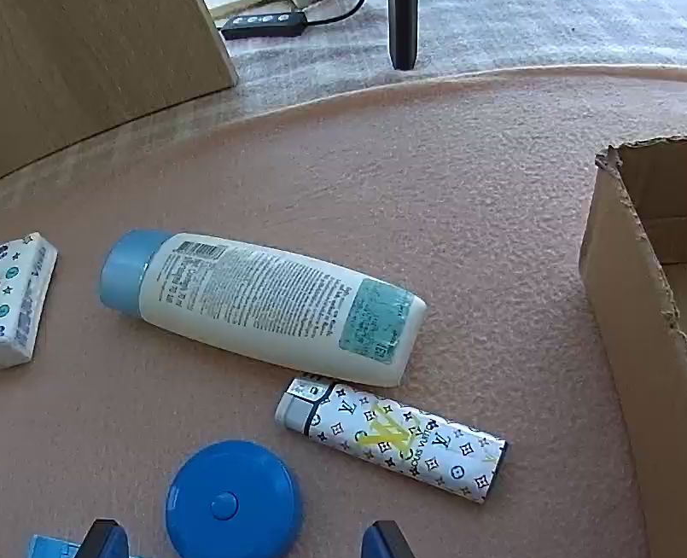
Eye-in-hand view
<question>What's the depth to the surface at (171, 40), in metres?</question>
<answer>About 0.313 m.</answer>
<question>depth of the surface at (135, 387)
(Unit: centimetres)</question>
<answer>About 21.7 cm.</answer>
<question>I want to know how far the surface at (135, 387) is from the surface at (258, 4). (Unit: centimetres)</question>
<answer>About 34.9 cm.</answer>
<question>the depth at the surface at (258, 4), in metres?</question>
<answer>About 0.410 m.</answer>
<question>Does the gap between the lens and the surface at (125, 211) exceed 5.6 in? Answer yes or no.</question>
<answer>Yes.</answer>
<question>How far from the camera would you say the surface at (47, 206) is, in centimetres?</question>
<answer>About 32.2 cm.</answer>
